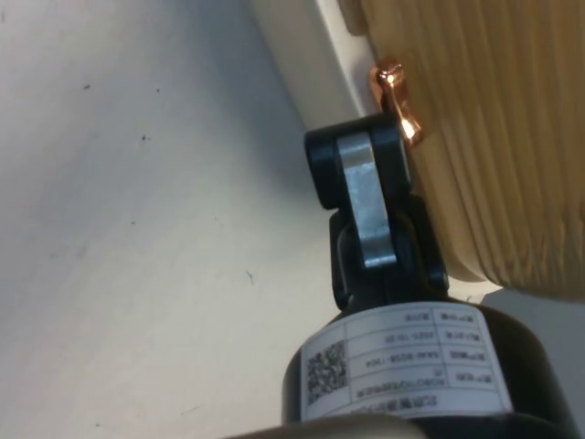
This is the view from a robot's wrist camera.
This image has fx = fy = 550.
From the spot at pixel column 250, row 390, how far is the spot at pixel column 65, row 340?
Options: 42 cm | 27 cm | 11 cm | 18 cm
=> 18 cm
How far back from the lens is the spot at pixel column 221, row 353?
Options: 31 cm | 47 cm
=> 47 cm
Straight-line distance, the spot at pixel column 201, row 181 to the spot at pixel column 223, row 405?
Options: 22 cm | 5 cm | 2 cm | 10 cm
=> 22 cm
